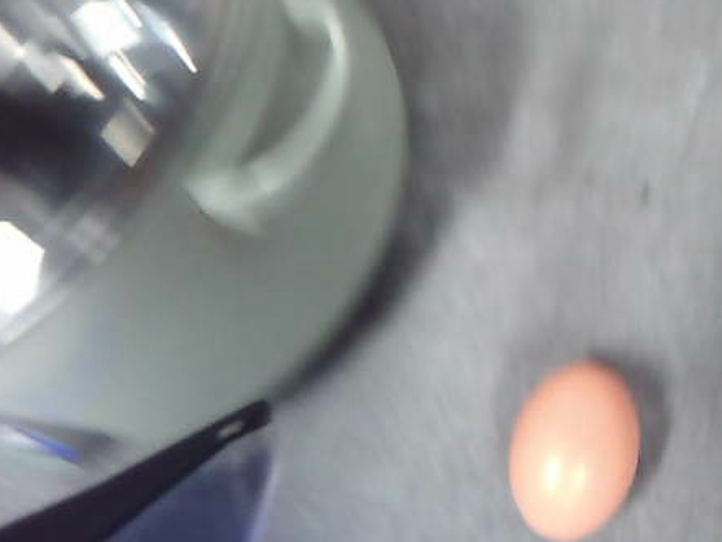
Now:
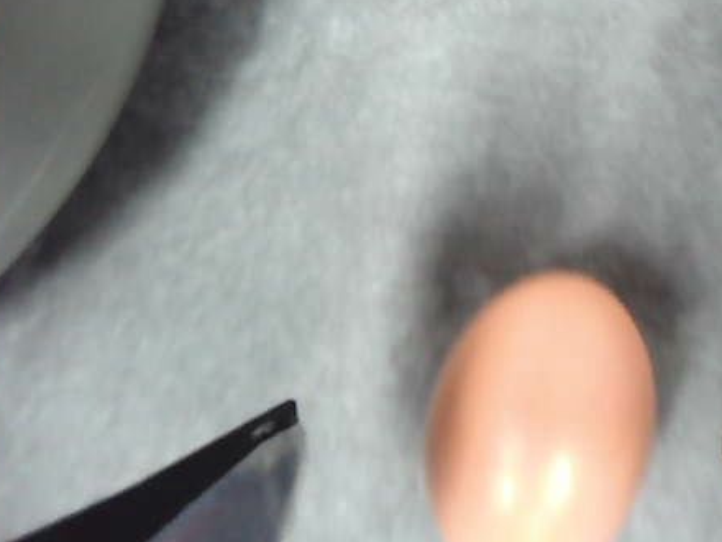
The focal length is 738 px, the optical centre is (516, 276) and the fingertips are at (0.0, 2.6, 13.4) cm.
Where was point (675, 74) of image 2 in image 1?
[657, 266]
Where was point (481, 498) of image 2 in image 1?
[538, 493]
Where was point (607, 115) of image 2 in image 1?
[620, 288]
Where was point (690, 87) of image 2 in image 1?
[666, 272]
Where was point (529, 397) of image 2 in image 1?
[566, 429]
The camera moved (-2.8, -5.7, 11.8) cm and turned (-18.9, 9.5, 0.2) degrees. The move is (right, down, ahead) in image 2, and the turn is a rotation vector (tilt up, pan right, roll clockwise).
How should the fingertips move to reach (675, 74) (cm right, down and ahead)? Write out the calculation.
In image 1: (657, 266)
Lens distortion: small
Without the rotation = (657, 266) rotated by (18.9, -9.5, -0.2) degrees = (536, 14)
Disparity in x = 536 − 675 = -139 px
Pixels from centre = 536 − 516 = 20 px
Depth = (focal length × move right − pixels from centre × move ahead) / disparity = (738 × (-2.8) − 20 × 11.8) / (-139) = (-2066.4 − 236) / (-139) = -2302.4 / (-139) = 16.6 cm
Right of the camera = (x − centre x) × depth / focal length = (675 − 516) × 16.6 / 738 = 3.6 cm
Down from the camera = (y − centre y) × depth / focal length = (74 − 276) × 16.6 / 738 = -4.5 cm
Offset = (right, down, depth) − fingertips = (3.6, -4.5, 16.6) − (0.0, 2.6, 13.4) = (3.6, -7.1, 3.2) cm
Is that point where the fingertips would close? no
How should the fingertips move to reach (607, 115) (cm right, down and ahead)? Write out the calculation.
In image 1: (620, 288)
Lens distortion: small
Without the rotation = (620, 288) rotated by (18.9, -9.5, -0.2) degrees = (498, 37)
Disparity in x = 498 − 607 = -109 px
Pixels from centre = 498 − 516 = -18 px
Depth = (focal length × move right − pixels from centre × move ahead) / disparity = (738 × (-2.8) − (-18) × 11.8) / (-109) = (-2066.4 − (-212.4)) / (-109) = -1854 / (-109) = 17.0 cm
Right of the camera = (x − centre x) × depth / focal length = (607 − 516) × 17.0 / 738 = 2.1 cm
Down from the camera = (y − centre y) × depth / focal length = (115 − 276) × 17.0 / 738 = -3.7 cm
Offset = (right, down, depth) − fingertips = (2.1, -3.7, 17.0) − (0.0, 2.6, 13.4) = (2.1, -6.3, 3.6) cm
Is that point where the fingertips would close? no
